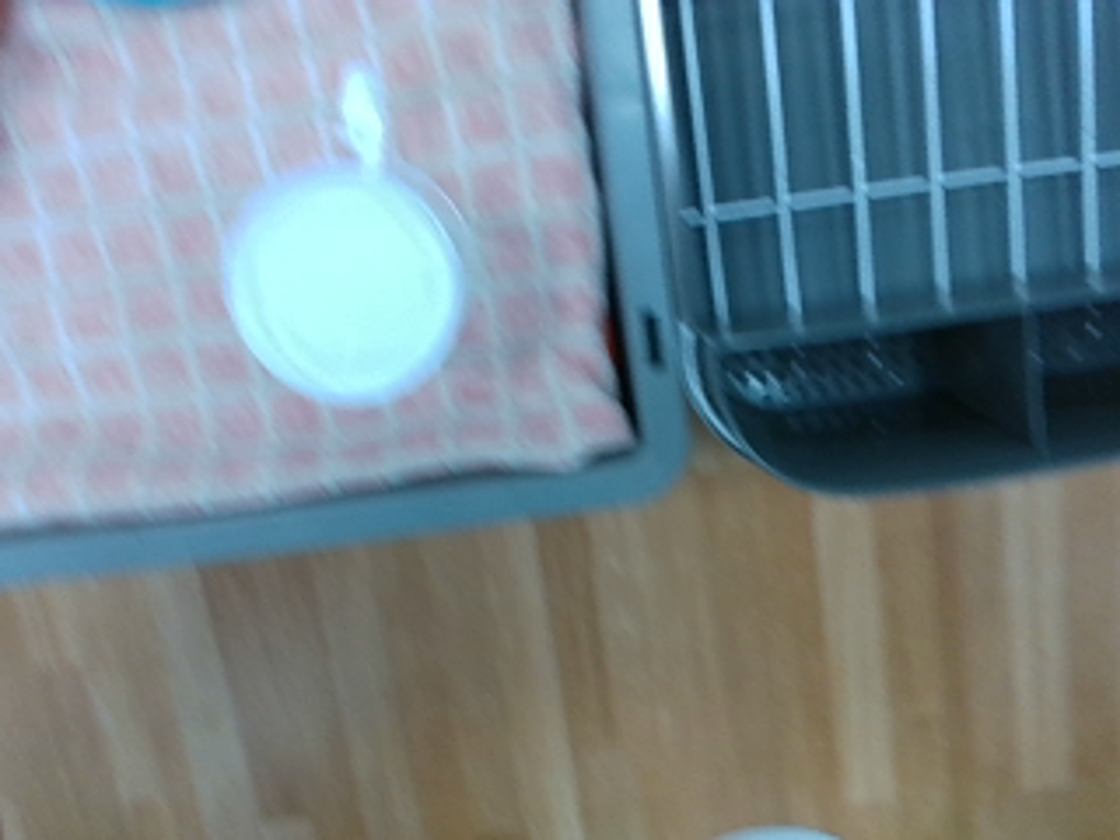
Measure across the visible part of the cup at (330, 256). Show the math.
Real size ≈ 6.5 cm
Opposite edges: (230, 307), (430, 207)
Apparent size = sqrt((430 - 230)^2 + (307 - 207)^2) = 224 px
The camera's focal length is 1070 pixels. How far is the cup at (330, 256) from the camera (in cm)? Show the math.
Distance from the camera = focal length * real size / apparent size = 1070 * 6.5 / 224 = 31.0 cm
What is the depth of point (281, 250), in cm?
31.2
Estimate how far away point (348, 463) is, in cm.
38.8
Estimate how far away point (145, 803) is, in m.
0.544
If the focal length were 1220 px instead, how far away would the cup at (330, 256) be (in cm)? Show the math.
Distance from the camera = focal length * real size / apparent size = 1220 * 6.5 / 224 = 35.4 cm
